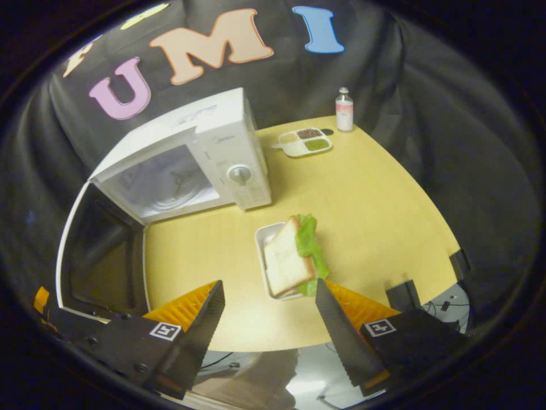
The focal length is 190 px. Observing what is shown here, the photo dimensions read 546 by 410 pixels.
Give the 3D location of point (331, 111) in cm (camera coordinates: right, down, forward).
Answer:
(26.2, -46.7, 67.9)

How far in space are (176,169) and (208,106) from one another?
1.016ft

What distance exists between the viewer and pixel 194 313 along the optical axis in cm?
8.4

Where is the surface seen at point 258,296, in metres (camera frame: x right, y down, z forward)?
(-0.027, 0.202, 0.311)

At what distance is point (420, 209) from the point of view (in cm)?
35.0

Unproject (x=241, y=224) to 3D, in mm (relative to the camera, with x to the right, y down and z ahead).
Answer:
(-76, 53, 430)

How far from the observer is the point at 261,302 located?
302mm

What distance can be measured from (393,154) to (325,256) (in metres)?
0.937

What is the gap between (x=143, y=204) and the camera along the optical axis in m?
0.468

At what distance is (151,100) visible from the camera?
46.0 centimetres

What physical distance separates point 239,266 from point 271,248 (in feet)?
0.327

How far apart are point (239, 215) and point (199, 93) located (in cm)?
53.3

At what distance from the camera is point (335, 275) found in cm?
31.3

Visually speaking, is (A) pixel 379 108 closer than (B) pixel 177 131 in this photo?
No

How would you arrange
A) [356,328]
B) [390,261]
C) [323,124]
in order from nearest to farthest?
[356,328] < [390,261] < [323,124]

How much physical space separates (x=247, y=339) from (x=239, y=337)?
1.6cm

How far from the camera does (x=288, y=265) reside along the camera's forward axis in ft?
0.843

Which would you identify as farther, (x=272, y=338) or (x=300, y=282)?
(x=272, y=338)

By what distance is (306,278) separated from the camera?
21.8 cm

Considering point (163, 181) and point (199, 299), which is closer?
point (199, 299)

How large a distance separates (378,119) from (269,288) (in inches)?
38.91

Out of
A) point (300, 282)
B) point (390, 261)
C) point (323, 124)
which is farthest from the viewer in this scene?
point (323, 124)

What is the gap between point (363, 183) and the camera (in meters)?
0.439
